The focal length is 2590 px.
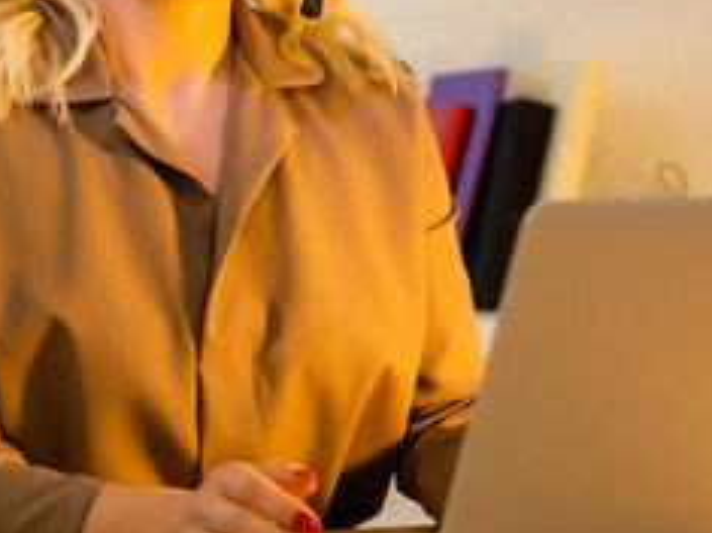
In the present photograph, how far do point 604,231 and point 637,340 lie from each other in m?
0.07

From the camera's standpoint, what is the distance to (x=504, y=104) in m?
3.36

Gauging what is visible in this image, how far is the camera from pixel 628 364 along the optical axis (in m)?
1.33

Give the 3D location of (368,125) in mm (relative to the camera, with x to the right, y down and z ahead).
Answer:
(10, -119, 2191)

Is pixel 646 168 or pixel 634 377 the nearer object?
pixel 634 377

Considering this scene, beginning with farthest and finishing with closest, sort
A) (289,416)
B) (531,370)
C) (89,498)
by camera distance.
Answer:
(289,416)
(89,498)
(531,370)

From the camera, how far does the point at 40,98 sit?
204 centimetres

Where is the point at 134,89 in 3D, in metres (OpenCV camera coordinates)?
(-0.18, -0.14, 2.10)

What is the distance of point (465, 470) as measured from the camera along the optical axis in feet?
4.30

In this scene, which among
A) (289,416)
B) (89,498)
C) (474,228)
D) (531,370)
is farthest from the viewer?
(474,228)

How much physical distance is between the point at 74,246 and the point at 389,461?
1.10 feet

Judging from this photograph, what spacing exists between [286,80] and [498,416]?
0.89 metres

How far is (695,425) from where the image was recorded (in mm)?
1384

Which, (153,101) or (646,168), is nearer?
(153,101)

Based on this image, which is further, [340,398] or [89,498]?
[340,398]

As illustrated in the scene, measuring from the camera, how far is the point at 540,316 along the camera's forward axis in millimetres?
1287

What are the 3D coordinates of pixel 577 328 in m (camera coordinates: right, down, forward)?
(0.11, 0.03, 1.30)

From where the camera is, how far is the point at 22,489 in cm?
181

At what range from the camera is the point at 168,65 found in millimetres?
2120

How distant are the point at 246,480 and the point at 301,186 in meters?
0.52

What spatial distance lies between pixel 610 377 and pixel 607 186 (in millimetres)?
2137

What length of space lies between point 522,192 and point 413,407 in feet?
3.89

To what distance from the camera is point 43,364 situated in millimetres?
2000
